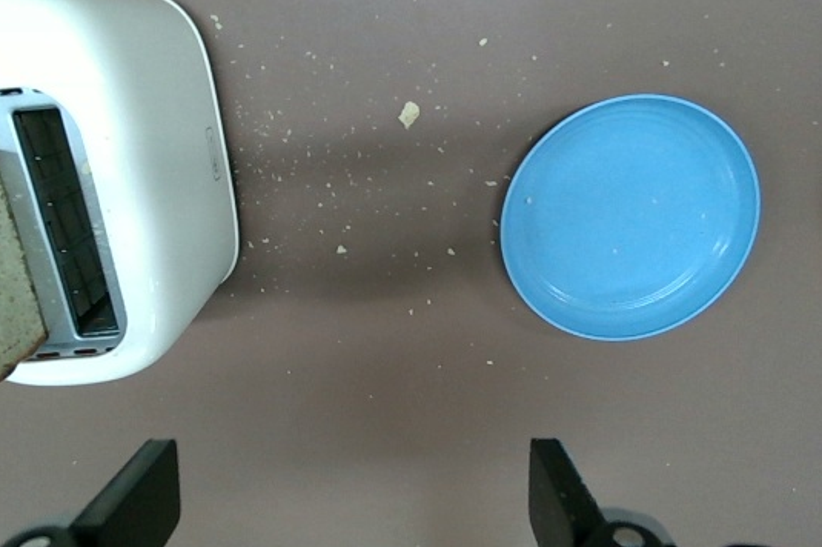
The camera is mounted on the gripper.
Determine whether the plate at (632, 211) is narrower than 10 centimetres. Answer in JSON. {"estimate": false}
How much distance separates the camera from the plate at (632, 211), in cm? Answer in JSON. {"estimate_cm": 47.0}
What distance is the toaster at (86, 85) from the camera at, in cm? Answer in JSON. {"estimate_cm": 29.0}
